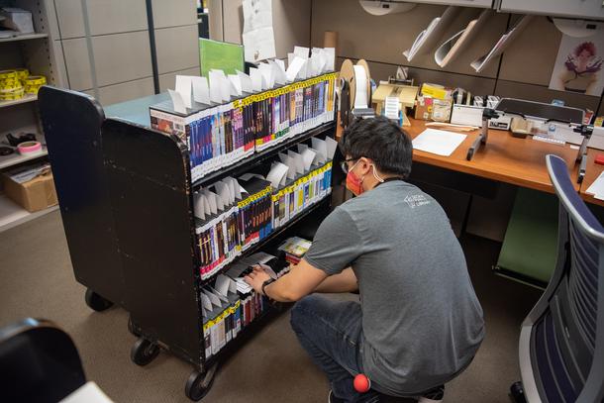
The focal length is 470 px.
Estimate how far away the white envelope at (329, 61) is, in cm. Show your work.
Edge pixels: (329, 47), (329, 71)
Physical span ≈ 10.9 cm
Span in the image = 71 - 47 = 24 px
Depth = focal length × physical span / span in the image = 470 × 10.9 / 24 = 213.5 cm
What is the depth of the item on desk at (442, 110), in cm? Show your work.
Edge pixels: (441, 99), (441, 122)
Physical span ≈ 12.2 cm
Span in the image = 122 - 99 = 23 px
Depth = focal length × physical span / span in the image = 470 × 12.2 / 23 = 249.3 cm
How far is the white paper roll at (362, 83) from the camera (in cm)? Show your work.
Edge pixels: (361, 65), (361, 108)
Physical span ≈ 22.7 cm
Span in the image = 108 - 65 = 43 px
Depth = focal length × physical span / span in the image = 470 × 22.7 / 43 = 248.1 cm
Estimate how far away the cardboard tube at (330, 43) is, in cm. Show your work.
Edge pixels: (336, 31), (336, 55)
Physical span ≈ 14.7 cm
Span in the image = 55 - 31 = 24 px
Depth = focal length × physical span / span in the image = 470 × 14.7 / 24 = 287.9 cm
